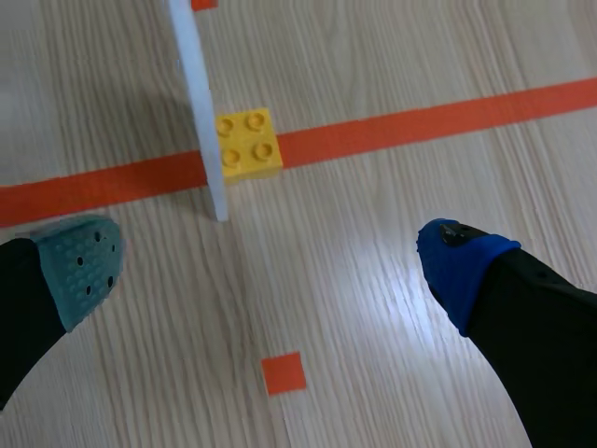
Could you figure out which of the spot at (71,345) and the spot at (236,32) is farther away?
the spot at (236,32)
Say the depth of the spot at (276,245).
about 197 mm
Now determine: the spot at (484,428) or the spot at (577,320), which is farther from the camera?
the spot at (484,428)
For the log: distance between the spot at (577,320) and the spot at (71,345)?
about 201 mm
